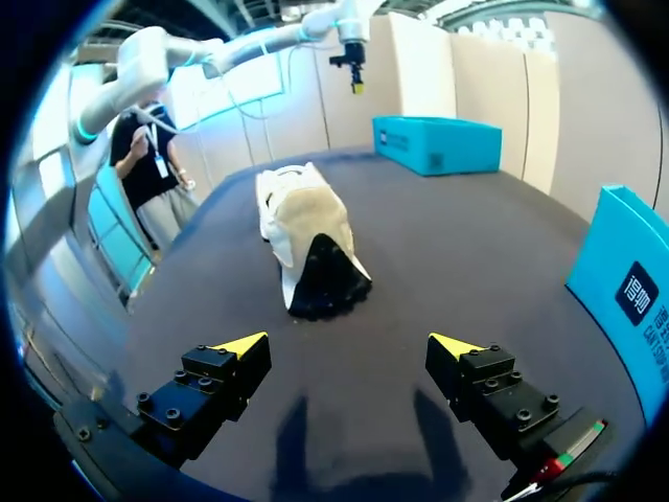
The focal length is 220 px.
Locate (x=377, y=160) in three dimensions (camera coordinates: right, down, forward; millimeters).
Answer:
(95, -317, 667)

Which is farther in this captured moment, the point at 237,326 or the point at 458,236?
the point at 458,236

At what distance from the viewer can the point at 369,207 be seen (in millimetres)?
394

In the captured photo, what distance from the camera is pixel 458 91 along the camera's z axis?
1.52 m

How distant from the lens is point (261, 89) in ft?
4.05

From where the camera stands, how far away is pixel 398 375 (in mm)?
155

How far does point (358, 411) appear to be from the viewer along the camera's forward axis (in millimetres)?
135

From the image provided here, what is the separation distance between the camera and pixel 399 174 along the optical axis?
53.5 cm

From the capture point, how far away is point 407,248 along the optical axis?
11.22 inches

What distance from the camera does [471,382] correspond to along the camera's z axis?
0.199 feet

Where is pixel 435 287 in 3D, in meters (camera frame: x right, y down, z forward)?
(0.094, 0.032, 0.226)

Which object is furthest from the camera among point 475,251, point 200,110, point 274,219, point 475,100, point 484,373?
point 475,100

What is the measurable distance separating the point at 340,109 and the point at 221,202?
157.2cm

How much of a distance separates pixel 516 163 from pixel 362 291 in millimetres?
2538

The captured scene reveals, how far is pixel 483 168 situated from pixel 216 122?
2006 millimetres

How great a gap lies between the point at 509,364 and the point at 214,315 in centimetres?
27.7

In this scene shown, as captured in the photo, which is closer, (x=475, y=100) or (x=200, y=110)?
(x=200, y=110)

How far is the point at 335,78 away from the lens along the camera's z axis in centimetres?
142.4

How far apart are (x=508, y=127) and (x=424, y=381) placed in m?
2.41

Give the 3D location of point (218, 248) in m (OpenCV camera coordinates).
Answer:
(-0.233, -0.016, 0.347)

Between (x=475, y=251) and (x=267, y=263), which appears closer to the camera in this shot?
(x=475, y=251)

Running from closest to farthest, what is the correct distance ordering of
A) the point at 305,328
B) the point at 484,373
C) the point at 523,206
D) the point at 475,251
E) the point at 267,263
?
the point at 484,373 < the point at 305,328 < the point at 475,251 < the point at 267,263 < the point at 523,206

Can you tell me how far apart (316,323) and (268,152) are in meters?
1.98
